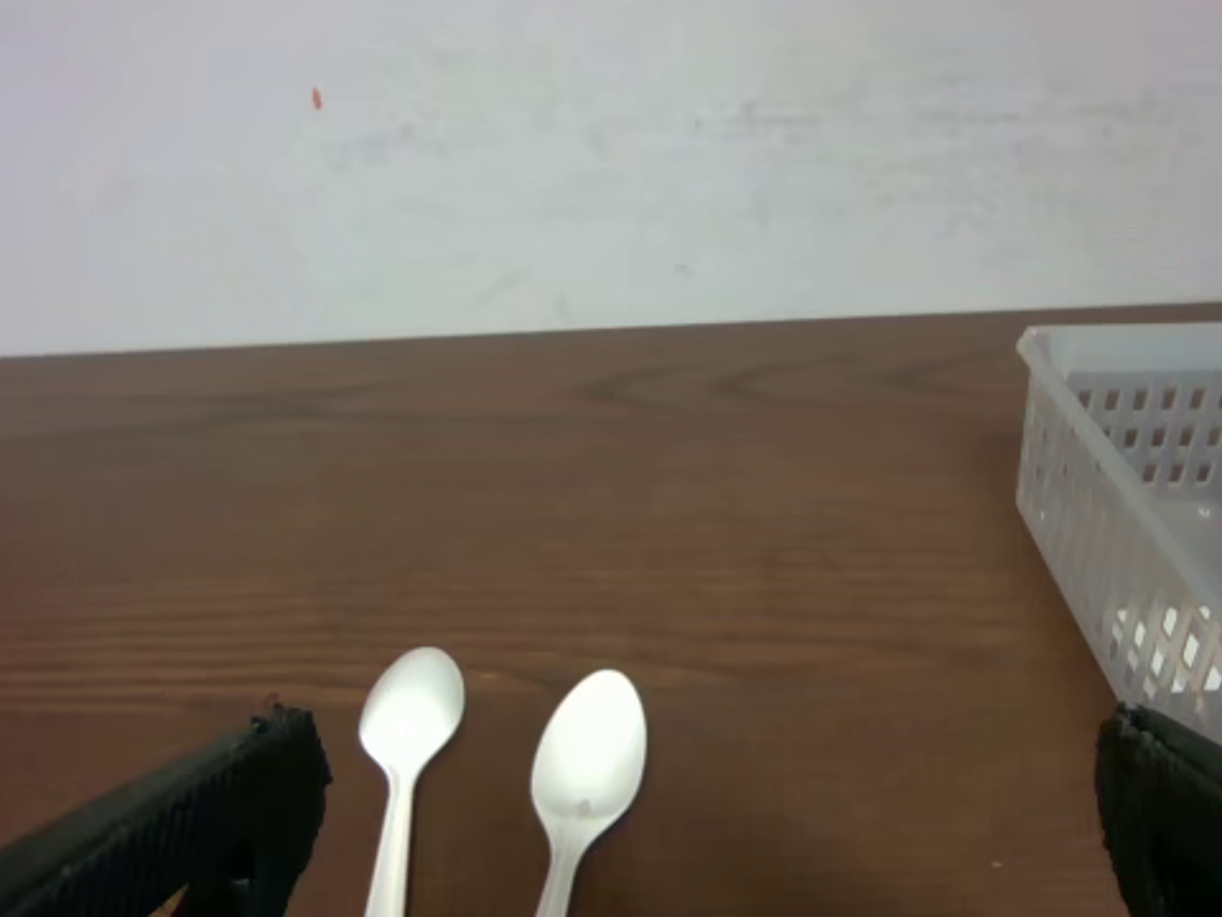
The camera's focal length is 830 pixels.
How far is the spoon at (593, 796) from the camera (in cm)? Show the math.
Physical size ≈ 3.3 cm
Edge pixels: (533, 784), (630, 804)
Apparent size = √((630 − 533)² + (804 − 784)²) = 99 px
Distance from the camera = focal length × physical size / apparent size = 830 × 3.3 / 99 = 27.7 cm
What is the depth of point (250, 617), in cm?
36.1
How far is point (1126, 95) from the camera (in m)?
0.54
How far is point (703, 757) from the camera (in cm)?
29.4
